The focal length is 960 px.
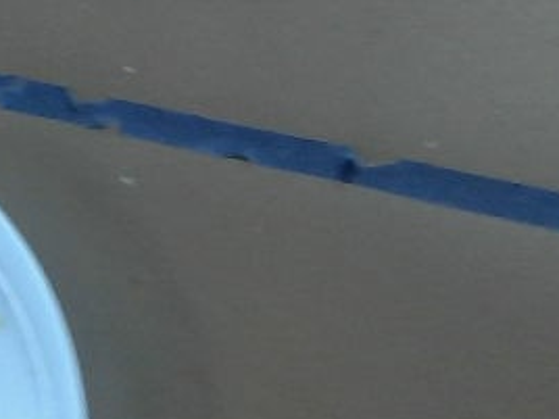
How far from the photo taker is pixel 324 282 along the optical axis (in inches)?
9.91

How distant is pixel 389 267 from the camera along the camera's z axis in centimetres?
25.2

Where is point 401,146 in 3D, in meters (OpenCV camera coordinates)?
(0.032, -0.017, 0.258)

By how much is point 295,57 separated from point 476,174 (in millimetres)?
57

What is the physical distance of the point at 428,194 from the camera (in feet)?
0.836

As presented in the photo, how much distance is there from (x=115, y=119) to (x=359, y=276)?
0.078m

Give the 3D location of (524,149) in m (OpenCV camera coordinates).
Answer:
(0.063, -0.016, 0.256)

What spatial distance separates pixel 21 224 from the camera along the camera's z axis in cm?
25.8

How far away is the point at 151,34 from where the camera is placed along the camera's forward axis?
0.878ft

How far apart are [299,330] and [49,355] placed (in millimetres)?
63

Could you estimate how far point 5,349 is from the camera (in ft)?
0.811

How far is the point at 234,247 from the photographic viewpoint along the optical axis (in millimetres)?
255

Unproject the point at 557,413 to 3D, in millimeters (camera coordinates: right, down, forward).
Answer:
(66, 48, 243)

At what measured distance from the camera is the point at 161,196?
0.258 metres

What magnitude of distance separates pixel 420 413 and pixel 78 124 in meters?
0.117

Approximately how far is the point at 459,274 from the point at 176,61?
0.310 ft

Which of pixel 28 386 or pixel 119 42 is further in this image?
pixel 119 42

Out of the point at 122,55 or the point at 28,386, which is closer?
the point at 28,386

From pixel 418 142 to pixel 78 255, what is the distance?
0.311 feet

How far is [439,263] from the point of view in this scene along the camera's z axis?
0.825 feet
